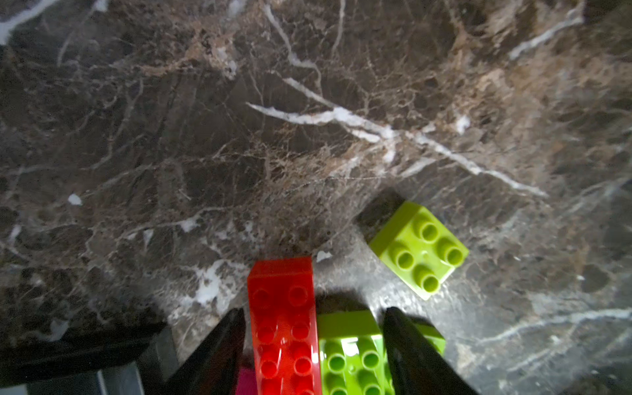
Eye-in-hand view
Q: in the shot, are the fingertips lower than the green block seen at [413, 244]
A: Yes.
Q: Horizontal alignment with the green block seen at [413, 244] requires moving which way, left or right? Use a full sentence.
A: To line up with the green block seen at [413, 244], the gripper must shift right.
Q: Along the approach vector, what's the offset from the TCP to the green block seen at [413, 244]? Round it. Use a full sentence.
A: The approach depth from the fingertips to the green block seen at [413, 244] is about 2 centimeters.
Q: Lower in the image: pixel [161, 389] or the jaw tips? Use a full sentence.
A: Pixel [161, 389] is lower in the image.
